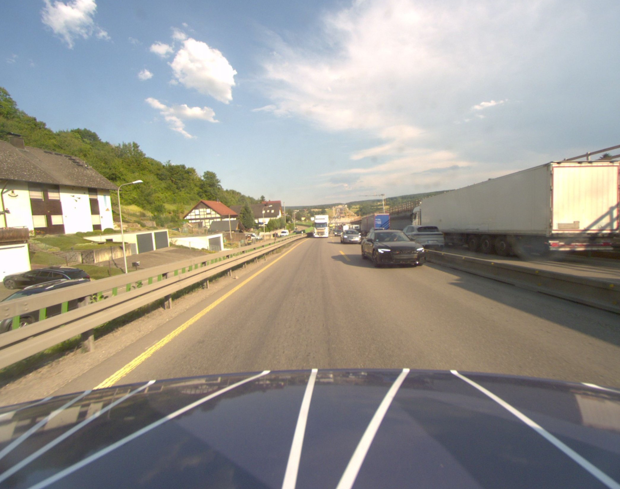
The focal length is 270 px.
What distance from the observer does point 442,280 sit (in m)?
8.23

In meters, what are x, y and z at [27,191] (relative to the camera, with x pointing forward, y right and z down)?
(27.23, -27.96, -5.30)

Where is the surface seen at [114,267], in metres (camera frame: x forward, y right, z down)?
(24.47, -17.33, 2.03)

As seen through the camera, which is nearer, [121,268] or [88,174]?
[121,268]

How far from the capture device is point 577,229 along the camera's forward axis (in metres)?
9.90

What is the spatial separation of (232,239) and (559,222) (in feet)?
136

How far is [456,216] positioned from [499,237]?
3.79 m

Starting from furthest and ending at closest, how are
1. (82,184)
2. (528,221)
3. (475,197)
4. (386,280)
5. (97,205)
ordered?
(97,205) > (82,184) > (475,197) > (528,221) > (386,280)

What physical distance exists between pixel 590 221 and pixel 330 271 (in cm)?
986

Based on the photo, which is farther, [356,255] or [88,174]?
[88,174]

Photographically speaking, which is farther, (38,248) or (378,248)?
(38,248)

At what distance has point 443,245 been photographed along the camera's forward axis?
614 inches

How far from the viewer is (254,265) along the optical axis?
539 inches

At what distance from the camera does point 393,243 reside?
11.9 metres

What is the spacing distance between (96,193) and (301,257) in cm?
3328

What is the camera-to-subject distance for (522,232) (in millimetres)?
11726

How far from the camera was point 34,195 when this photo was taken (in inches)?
1099

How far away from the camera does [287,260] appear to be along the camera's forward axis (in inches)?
584

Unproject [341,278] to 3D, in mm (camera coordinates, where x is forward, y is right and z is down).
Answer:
(9218, 1067, 1146)

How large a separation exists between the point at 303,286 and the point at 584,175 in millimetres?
11184

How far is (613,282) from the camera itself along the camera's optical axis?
7511 mm

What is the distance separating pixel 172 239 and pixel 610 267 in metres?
40.0

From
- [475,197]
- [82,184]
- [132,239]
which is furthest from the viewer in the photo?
[82,184]
